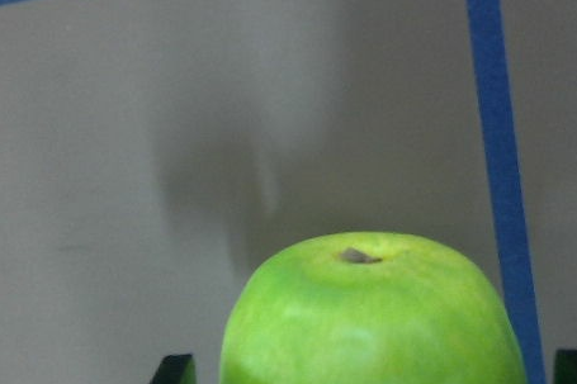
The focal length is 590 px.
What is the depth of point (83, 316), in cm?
21.2
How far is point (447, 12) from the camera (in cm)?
19.0
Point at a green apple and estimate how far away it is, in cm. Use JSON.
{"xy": [370, 345], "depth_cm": 15.0}
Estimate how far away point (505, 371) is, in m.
0.161
